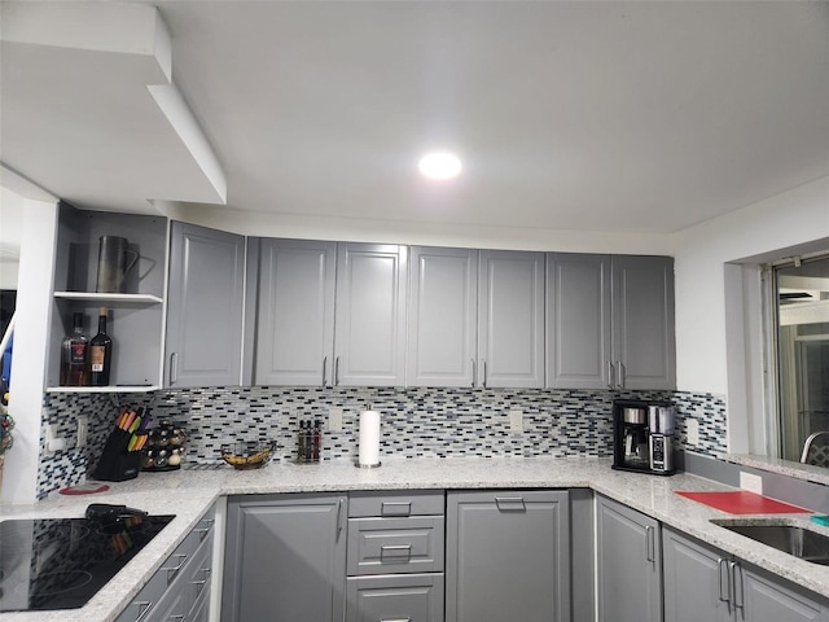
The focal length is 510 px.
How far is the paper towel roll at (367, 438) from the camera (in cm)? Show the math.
Endpoints: (370, 407), (369, 467)
Real size ≈ 33.8 cm
Size in the image = √((370 − 369)² + (467 − 407)²) = 60 px
Distance from the camera = focal length × real size ÷ size in the image = 510 × 33.8 ÷ 60 = 287.3 cm
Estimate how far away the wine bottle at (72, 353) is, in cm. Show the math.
Endpoints: (76, 312), (73, 386)
Real size ≈ 32.5 cm
Size in the image = √((76 − 73)² + (386 − 312)²) = 74 px
Distance from the camera = focal length × real size ÷ size in the image = 510 × 32.5 ÷ 74 = 224.0 cm
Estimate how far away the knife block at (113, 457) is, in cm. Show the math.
Endpoints: (115, 427), (115, 481)
Real size ≈ 26.1 cm
Size in the image = 481 − 427 = 54 px
Distance from the camera = focal length × real size ÷ size in the image = 510 × 26.1 ÷ 54 = 246.5 cm
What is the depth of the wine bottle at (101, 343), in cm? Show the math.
Endpoints: (102, 308), (98, 386)
Real size ≈ 34.9 cm
Size in the image = √((102 − 98)² + (386 − 308)²) = 78 px
Distance from the camera = focal length × real size ÷ size in the image = 510 × 34.9 ÷ 78 = 228.2 cm
